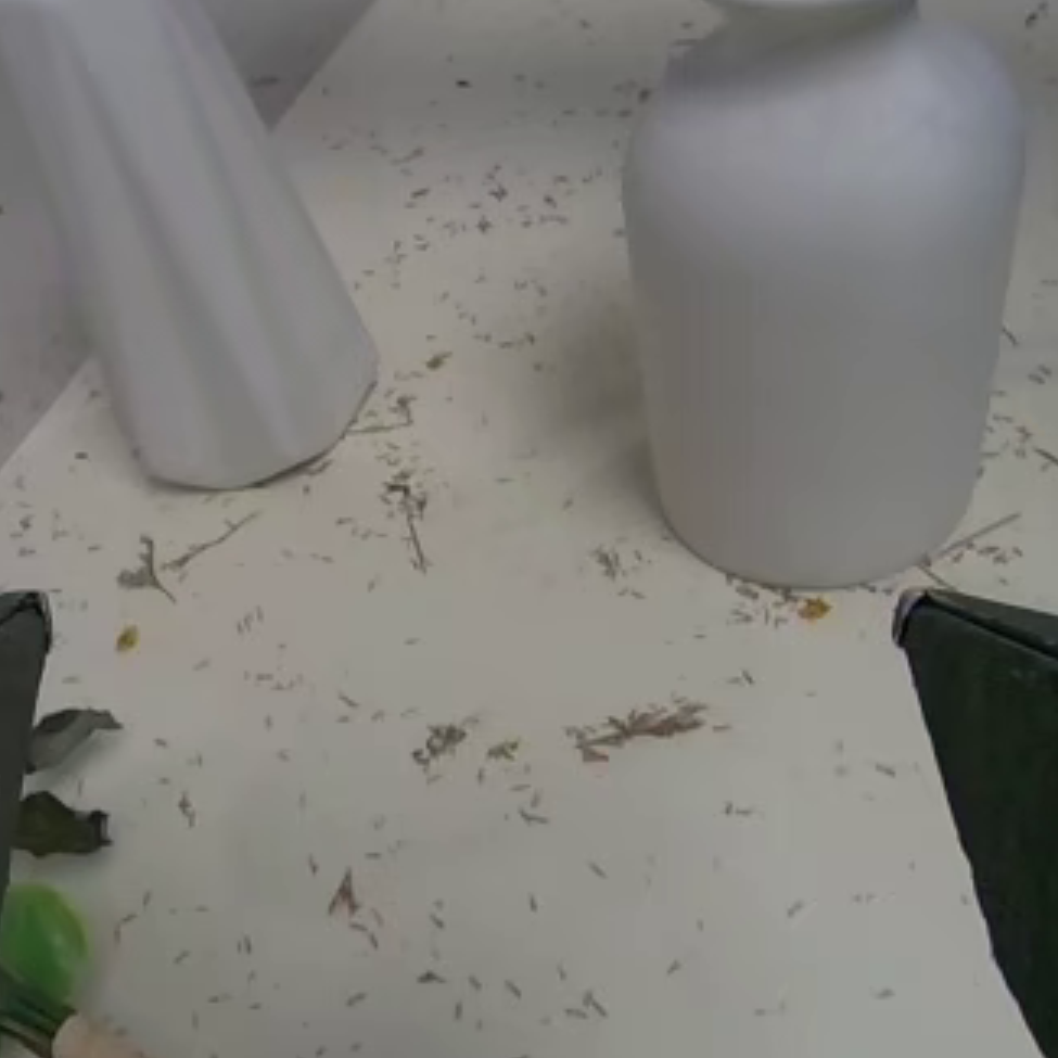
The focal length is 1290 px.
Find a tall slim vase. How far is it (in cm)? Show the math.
Location: (229, 336)
Endpoints: (65, 247), (271, 151)
Size in the image = √((271 − 65)² + (247 − 151)²) = 227 px
True size ≈ 5.5 cm
Depth = focal length × true size / size in the image = 1290 × 5.5 / 227 = 31.3 cm
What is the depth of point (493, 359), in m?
0.371
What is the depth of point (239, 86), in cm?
30.5
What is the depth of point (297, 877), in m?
0.279
